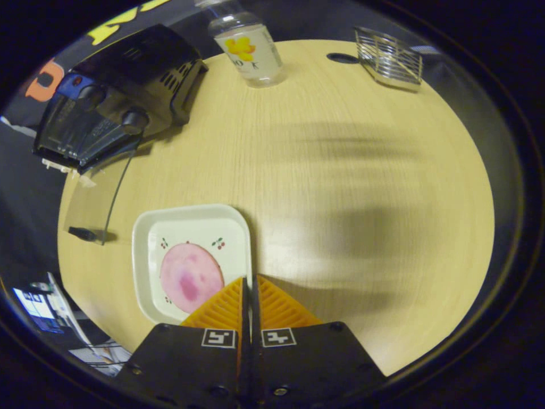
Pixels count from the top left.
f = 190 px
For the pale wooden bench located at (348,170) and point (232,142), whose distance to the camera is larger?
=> point (232,142)
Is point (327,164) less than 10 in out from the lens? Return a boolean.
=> true
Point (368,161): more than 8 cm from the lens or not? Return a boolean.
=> true
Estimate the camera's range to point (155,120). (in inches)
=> approx. 6.3 in
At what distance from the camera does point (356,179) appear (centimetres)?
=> approx. 13.3 cm
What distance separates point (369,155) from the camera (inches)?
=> approx. 5.3 in
